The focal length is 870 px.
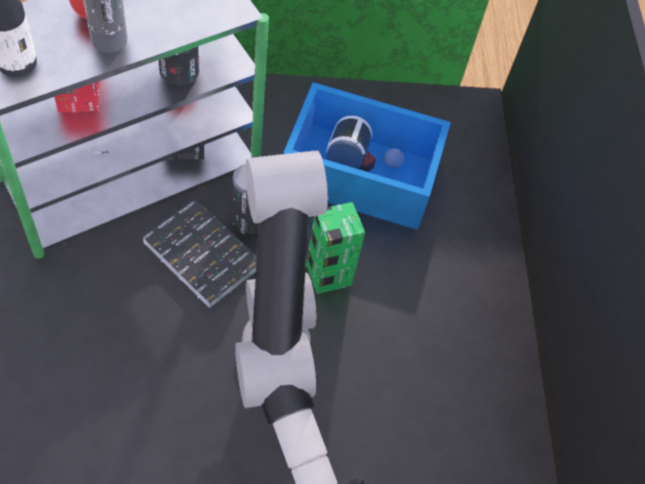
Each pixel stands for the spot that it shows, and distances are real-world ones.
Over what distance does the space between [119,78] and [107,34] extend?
189 millimetres

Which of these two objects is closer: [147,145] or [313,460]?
[313,460]

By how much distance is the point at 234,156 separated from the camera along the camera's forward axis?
1834 millimetres

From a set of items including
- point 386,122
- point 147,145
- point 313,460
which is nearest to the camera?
point 313,460

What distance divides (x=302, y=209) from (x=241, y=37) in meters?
1.206

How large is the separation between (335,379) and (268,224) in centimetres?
46.7

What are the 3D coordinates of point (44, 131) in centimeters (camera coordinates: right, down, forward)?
(-47.8, -19.1, 148.6)

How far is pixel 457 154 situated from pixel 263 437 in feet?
2.537

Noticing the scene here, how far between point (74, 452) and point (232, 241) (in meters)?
0.495

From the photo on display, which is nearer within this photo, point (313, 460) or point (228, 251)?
point (313, 460)

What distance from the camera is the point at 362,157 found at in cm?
174.7

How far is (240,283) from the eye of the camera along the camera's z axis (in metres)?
1.688

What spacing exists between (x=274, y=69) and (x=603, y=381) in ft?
4.543

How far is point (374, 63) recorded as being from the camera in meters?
2.410

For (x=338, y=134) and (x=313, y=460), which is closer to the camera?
(x=313, y=460)

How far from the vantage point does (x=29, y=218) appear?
5.130ft

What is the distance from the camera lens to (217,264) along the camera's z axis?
1.679m

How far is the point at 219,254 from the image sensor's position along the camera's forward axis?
1.691 metres

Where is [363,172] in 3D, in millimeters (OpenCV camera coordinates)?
(80, -137, 1712)

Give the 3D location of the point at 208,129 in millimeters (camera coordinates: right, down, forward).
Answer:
(-223, -221, 1694)

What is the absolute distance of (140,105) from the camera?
153.6 centimetres

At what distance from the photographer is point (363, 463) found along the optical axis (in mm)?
1524

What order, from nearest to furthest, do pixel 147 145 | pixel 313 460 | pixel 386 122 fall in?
1. pixel 313 460
2. pixel 147 145
3. pixel 386 122
